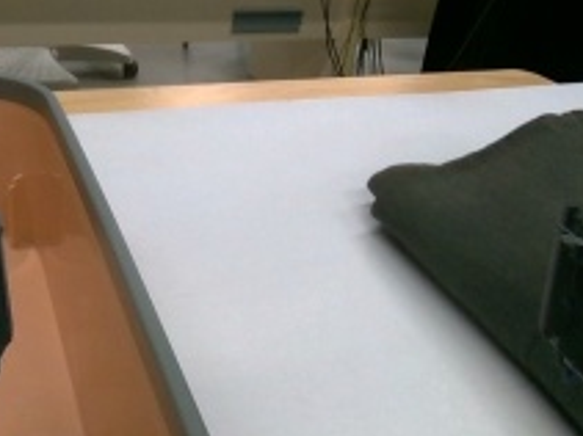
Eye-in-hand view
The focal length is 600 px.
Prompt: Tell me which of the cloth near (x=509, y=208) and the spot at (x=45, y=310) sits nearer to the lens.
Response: the spot at (x=45, y=310)

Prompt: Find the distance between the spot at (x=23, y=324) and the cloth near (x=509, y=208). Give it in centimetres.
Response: approximately 25.3 centimetres

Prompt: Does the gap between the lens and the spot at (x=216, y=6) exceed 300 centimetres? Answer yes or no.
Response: no

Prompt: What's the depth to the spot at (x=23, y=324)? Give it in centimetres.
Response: approximately 24.9 centimetres

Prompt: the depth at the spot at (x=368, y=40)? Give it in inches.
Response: approximately 72.9 inches

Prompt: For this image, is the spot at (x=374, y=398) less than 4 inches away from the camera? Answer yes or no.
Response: no

